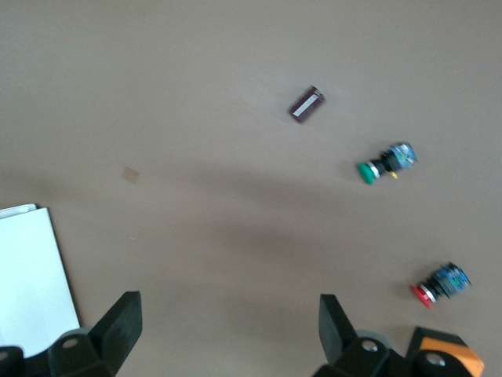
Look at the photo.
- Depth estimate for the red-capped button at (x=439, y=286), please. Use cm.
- Around 48.6cm.
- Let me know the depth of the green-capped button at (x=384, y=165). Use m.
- Looks like 0.458m.
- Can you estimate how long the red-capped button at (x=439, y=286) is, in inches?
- About 3.1in.
